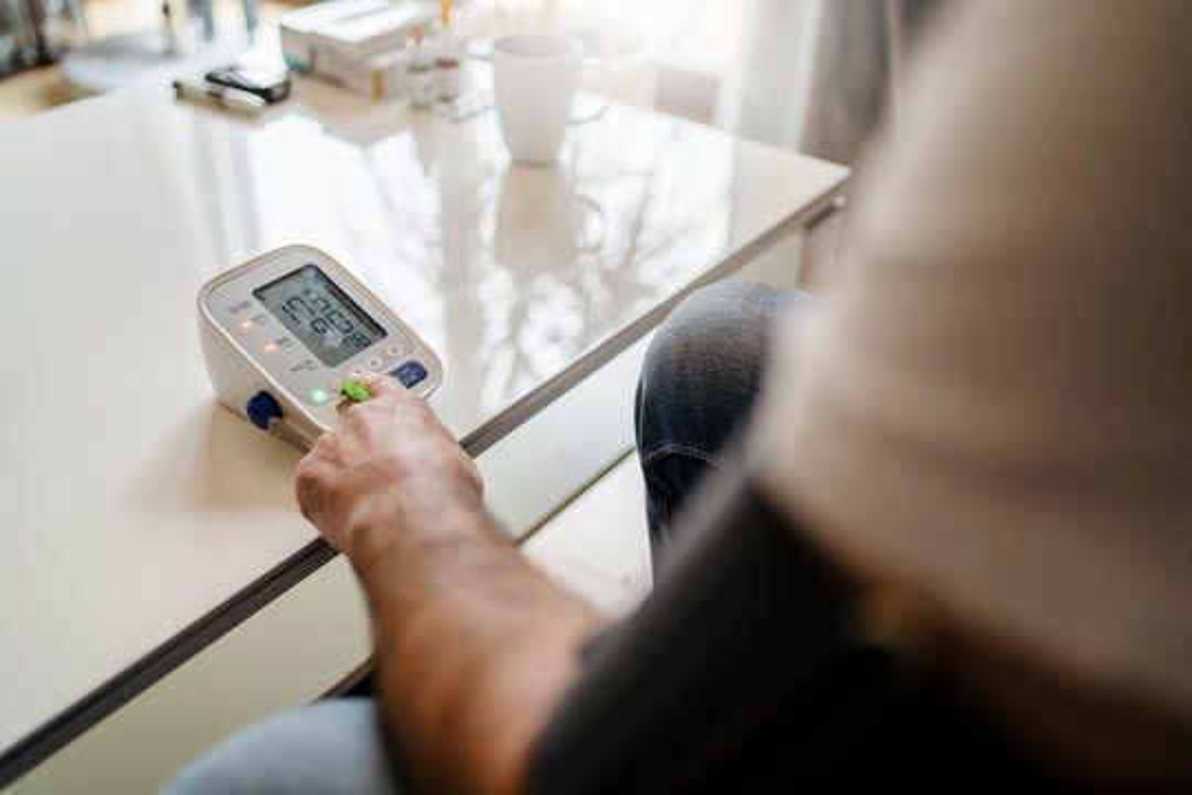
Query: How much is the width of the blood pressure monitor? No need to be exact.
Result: 0.1 m
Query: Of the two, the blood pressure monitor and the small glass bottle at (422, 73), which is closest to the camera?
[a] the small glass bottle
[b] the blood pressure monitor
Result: [b] the blood pressure monitor
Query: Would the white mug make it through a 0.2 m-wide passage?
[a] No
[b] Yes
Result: [b] Yes
